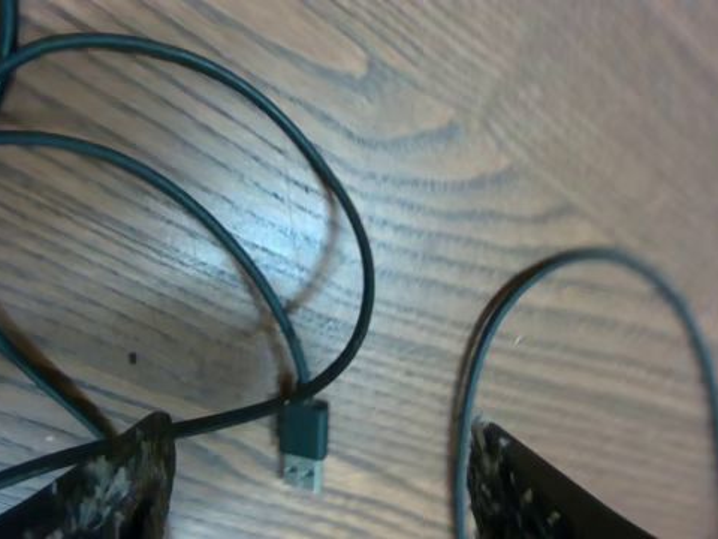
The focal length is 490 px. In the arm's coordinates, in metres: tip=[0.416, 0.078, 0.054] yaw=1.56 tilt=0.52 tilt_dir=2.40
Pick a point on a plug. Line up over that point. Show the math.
Plug: pixel (302, 419)
Going straight down, the gripper lands at: (256, 363)
Gap right in the image ~ 0.012 m
Gap up in the image ~ -0.016 m
Image right, in the arm's axes = (cos(yaw), sin(yaw)) = (cos(1.56), sin(1.56)) = (0.011, 1.000)
Image up, in the arm's axes = (-sin(yaw), cos(yaw)) = (-1.000, 0.011)
Move = gap right * image right + gap up * image up = 0.012 * (0.011, 1.000) + (-0.016) * (-1.000, 0.011) = (0.016, 0.012) m
New position = tip + move = (0.416, 0.078) + (0.016, 0.012) = (0.432, 0.090) m
Distance to move = sqrt(0.016**2 + 0.012**2) = 0.02000 m
Lined up before moving (within 0.02 m)? 0.02000 >= 0.02, so no
